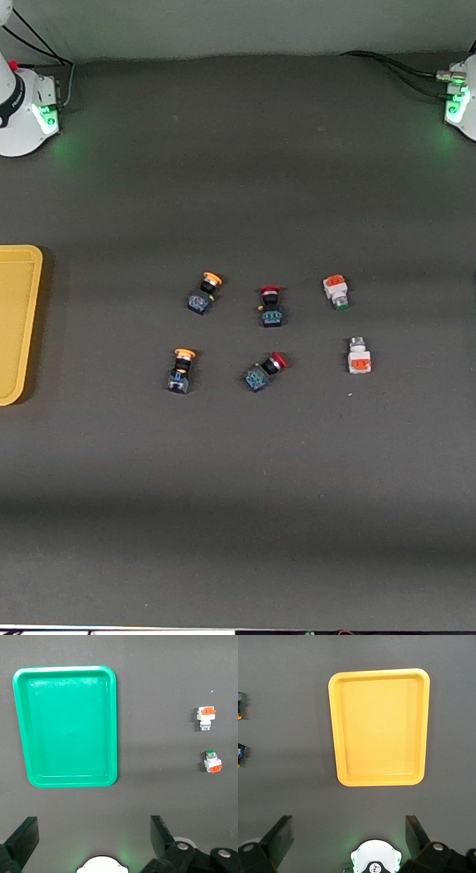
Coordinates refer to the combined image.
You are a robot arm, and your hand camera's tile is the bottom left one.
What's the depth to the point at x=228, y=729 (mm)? It's roughly 572 mm from the lens.
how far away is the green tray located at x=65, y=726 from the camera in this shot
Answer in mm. Estimated at 539 mm.
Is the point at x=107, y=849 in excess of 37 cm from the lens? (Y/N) Y
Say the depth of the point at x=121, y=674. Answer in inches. Roughly 20 in from the viewpoint.
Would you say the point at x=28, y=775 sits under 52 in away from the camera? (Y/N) Y
